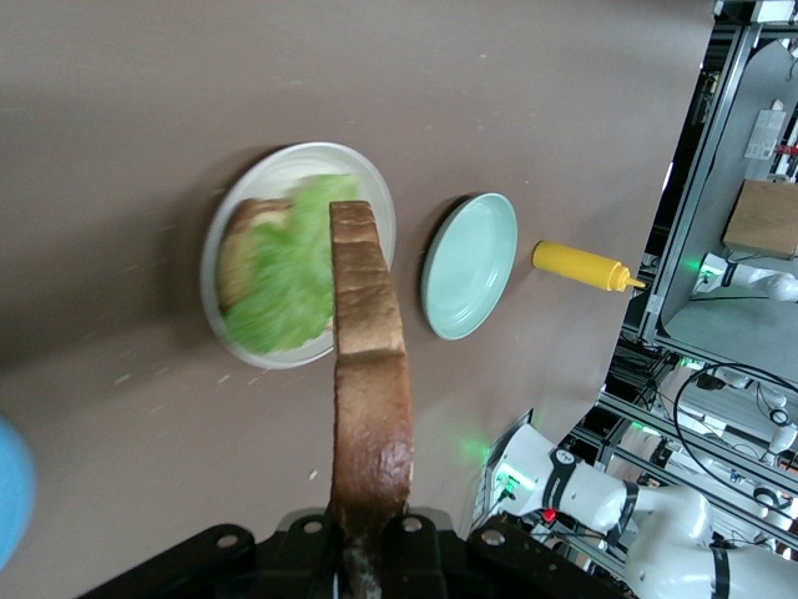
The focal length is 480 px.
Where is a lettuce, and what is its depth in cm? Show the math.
Pixel: (287, 311)
Edge pixels: (268, 351), (318, 176)
Size in pixels = sqrt((318 - 268)^2 + (351 - 176)^2) = 182 px
Real size ≈ 15.4 cm
Distance from the camera = focal length * real size / size in pixels = 480 * 15.4 / 182 = 40.6 cm
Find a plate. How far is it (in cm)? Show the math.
Pixel: (471, 250)
Edge pixels: (444, 338), (492, 194)
Size in pixels = sqrt((492 - 444)^2 + (338 - 194)^2) = 152 px
Real size ≈ 19.9 cm
Distance from the camera = focal length * real size / size in pixels = 480 * 19.9 / 152 = 62.8 cm
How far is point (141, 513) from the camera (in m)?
0.402
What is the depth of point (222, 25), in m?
0.322
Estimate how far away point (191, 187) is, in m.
0.343
